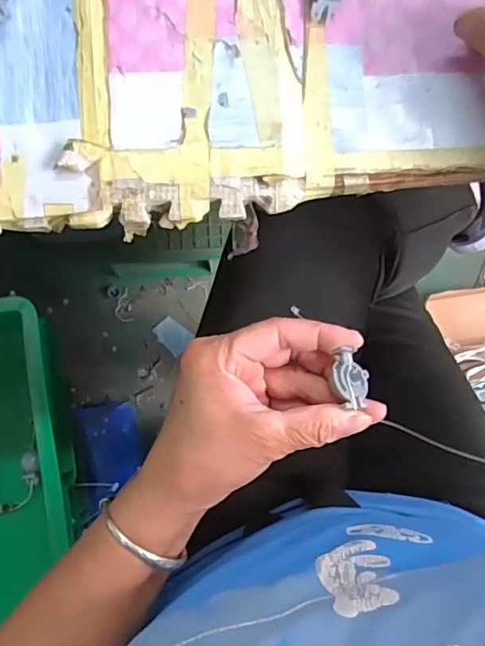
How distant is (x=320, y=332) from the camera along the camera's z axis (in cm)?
29.6

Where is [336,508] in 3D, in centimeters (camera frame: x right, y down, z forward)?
(6.5, 12.9, 36.2)

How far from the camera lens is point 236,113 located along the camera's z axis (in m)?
0.319

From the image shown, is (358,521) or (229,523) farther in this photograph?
(229,523)

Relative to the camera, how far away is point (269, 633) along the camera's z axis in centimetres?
23.9

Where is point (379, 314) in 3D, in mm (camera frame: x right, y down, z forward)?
(131, -8, 506)

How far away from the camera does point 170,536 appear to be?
306mm

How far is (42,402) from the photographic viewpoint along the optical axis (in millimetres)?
499

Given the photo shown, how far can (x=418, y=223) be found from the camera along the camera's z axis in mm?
462

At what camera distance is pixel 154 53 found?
0.323m

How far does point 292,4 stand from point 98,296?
785 millimetres

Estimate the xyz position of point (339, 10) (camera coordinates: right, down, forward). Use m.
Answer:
(0.060, -0.191, 0.334)

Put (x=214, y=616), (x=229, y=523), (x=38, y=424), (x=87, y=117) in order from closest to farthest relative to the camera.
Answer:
1. (x=214, y=616)
2. (x=87, y=117)
3. (x=229, y=523)
4. (x=38, y=424)

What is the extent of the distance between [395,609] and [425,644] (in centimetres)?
2.4

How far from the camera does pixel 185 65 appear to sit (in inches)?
12.68

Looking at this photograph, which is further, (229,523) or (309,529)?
(229,523)

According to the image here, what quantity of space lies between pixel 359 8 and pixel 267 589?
34.5 cm

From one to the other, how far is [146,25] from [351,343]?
223 mm

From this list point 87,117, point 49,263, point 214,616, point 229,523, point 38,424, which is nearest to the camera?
point 214,616

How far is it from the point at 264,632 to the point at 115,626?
0.342 feet

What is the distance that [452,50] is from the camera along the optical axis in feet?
1.093

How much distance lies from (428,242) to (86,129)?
32.4cm

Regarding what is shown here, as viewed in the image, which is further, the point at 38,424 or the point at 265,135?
the point at 38,424
